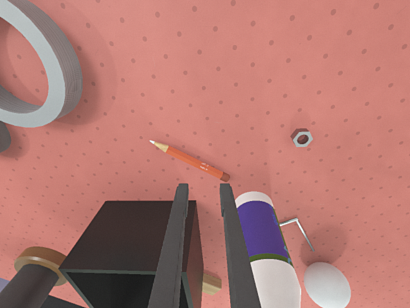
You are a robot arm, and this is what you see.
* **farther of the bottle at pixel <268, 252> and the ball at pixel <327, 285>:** the ball
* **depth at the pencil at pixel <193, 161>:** 20.4 centimetres
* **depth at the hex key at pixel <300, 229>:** 25.5 centimetres
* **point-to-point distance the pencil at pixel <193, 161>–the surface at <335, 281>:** 25.0 centimetres
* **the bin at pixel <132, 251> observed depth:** 18.9 centimetres
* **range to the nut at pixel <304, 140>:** 18.9 centimetres
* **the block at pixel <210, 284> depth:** 32.0 centimetres
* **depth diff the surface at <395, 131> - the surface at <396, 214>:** -5.3 centimetres
